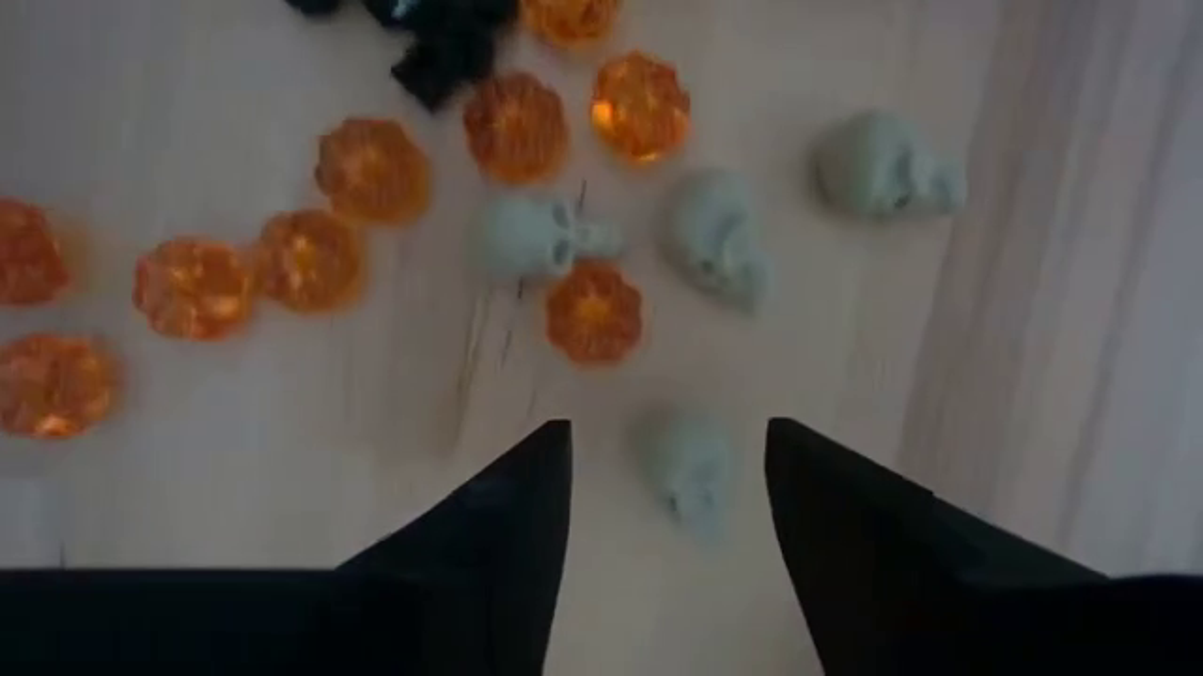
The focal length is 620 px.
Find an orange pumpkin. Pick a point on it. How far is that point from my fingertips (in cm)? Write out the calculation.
Where the fingertips would meet: at (660, 445), depth ≈ 10.9 cm
Orange pumpkin: at (57, 368), depth ≈ 13.5 cm
Ahead = object depth - fingertip depth = 13.5 - 10.9 = 2.6 cm
Right of the fingertips ≈ -13.2 cm
Down from the fingertips ≈ -1.2 cm
Total distance = sqrt(ahead^2 + right^2 + down^2) = sqrt(2.6^2 + (-13.2)^2 + (-1.2)^2) = 13.5 cm
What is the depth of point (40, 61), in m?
0.135
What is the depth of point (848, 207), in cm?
14.7
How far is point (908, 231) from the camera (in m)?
0.152
